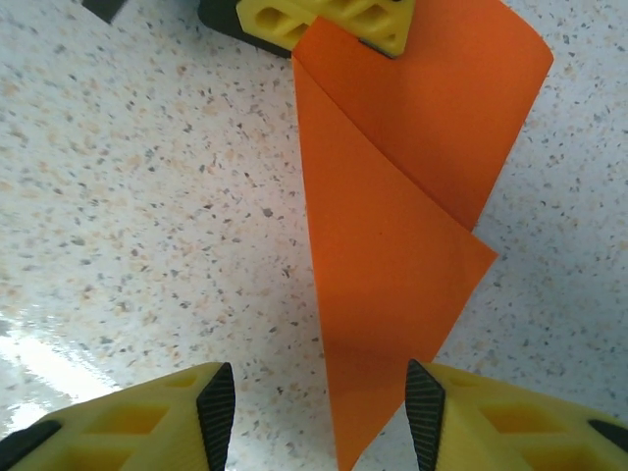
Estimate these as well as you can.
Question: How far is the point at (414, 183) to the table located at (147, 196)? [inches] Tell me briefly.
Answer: Just about 4.0 in.

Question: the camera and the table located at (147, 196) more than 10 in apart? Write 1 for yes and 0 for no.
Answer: 0

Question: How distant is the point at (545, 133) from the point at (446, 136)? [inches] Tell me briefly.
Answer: I'd say 2.0 in.

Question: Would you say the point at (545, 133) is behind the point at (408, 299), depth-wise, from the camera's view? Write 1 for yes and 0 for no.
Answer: 1

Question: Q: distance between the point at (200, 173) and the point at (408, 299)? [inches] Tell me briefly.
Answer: Best guess: 3.7 in.

